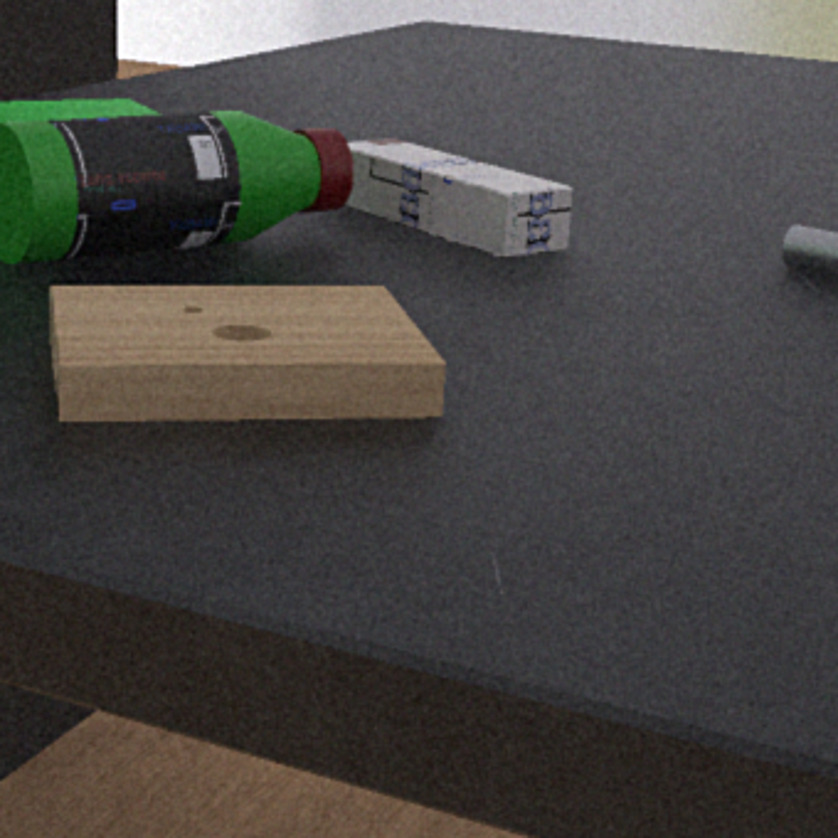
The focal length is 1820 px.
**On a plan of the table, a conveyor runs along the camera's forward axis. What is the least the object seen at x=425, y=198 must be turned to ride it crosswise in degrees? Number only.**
51

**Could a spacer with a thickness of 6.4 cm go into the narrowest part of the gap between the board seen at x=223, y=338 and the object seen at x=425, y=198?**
Yep

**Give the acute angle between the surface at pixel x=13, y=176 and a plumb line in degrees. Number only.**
0

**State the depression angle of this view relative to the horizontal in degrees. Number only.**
18

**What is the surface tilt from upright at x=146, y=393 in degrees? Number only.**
0

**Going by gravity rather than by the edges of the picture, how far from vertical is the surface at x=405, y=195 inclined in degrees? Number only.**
0

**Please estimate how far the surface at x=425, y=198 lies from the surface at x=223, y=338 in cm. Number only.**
21.1

